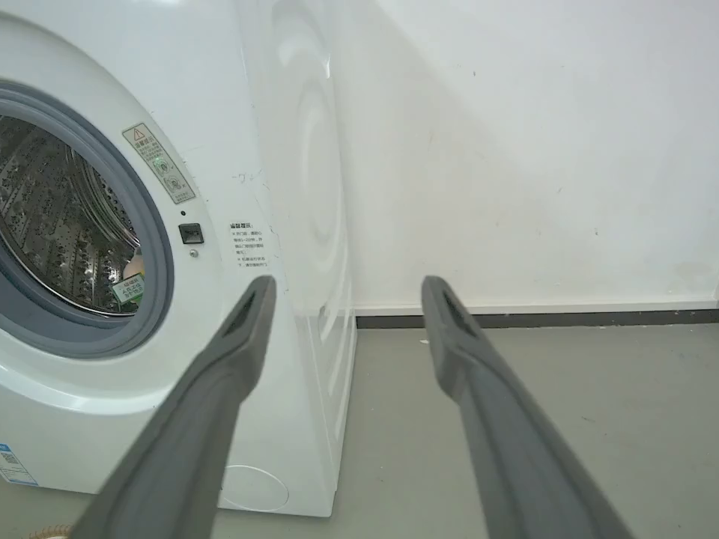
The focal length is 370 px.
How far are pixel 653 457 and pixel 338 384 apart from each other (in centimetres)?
55.0

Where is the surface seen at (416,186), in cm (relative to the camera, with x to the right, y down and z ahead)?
(12.7, -18.6, 83.1)

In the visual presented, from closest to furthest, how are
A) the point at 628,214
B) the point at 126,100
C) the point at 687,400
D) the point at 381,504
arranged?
the point at 126,100 → the point at 381,504 → the point at 687,400 → the point at 628,214

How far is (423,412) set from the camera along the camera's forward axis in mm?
752

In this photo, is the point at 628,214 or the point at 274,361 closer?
the point at 274,361

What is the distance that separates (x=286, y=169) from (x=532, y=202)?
641 millimetres

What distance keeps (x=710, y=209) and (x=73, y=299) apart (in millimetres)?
1265

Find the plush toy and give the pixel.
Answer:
(130,284)

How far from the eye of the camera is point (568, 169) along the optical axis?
79.7 cm

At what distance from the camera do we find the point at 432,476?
629mm

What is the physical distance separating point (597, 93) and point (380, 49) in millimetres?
437

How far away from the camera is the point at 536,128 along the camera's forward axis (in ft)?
2.509

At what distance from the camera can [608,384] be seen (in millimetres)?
779

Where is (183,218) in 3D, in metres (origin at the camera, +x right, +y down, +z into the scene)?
(-0.181, -0.053, 0.368)

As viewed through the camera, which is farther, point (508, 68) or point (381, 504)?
point (508, 68)

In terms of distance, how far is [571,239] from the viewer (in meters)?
0.860

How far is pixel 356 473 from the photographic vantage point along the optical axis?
0.640 meters

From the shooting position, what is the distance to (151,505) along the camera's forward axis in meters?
0.052
